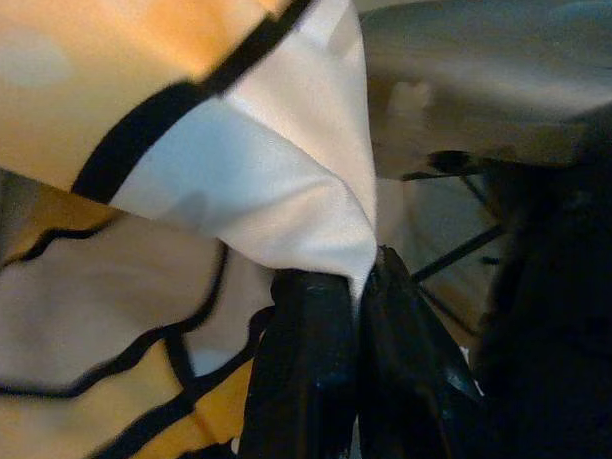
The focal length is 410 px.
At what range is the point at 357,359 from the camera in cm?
7.0

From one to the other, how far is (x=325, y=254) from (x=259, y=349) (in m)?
0.021

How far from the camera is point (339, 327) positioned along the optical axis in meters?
0.067

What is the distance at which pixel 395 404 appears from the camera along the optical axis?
0.201ft

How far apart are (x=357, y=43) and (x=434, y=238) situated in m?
0.812

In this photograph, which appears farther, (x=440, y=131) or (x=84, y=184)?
(x=440, y=131)

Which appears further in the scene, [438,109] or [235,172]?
[438,109]

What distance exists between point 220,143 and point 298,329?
0.037 meters

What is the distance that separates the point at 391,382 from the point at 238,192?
0.042 meters

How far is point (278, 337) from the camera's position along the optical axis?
0.065m

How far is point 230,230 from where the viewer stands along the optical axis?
78mm

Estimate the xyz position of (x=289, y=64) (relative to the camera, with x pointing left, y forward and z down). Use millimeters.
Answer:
(4, 94, -38)

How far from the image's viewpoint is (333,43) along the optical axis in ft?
0.335

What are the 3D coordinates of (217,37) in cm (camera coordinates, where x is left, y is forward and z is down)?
(1.8, 8.5, -4.0)

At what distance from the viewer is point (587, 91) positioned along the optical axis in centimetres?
17.6

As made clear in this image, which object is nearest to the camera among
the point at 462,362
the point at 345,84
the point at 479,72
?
the point at 462,362

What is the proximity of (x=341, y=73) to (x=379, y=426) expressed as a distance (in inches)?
3.09

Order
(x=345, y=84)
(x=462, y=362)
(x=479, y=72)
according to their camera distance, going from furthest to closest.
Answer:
(x=479, y=72) → (x=345, y=84) → (x=462, y=362)

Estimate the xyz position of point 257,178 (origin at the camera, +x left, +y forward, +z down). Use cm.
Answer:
(0.9, 7.6, -0.9)

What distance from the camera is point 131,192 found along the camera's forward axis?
7.4 cm

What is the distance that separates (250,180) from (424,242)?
33.13 inches

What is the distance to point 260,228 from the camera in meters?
0.077

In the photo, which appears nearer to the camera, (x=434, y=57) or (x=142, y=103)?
(x=142, y=103)
